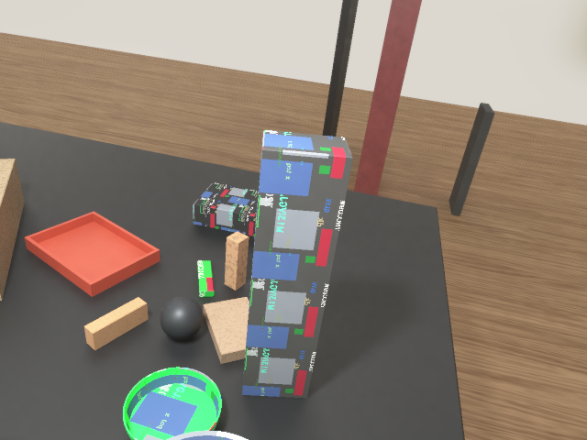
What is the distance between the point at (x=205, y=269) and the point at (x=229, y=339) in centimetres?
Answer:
11.0
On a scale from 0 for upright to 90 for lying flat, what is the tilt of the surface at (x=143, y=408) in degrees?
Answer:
90
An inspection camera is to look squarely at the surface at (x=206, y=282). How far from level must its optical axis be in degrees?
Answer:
90
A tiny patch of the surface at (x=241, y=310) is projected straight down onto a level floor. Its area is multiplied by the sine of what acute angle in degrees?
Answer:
90
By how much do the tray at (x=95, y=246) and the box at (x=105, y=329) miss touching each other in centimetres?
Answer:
5.2
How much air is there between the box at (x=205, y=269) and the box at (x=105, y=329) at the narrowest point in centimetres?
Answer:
5.7
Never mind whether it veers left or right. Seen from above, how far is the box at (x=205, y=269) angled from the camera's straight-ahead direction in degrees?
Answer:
16
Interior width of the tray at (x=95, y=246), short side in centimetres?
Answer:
7.8
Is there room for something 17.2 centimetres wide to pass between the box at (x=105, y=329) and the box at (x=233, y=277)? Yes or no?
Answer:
No
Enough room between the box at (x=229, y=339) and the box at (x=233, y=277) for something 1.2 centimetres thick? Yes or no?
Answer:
Yes
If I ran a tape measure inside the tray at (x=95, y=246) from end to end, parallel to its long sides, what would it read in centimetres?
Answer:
11.4
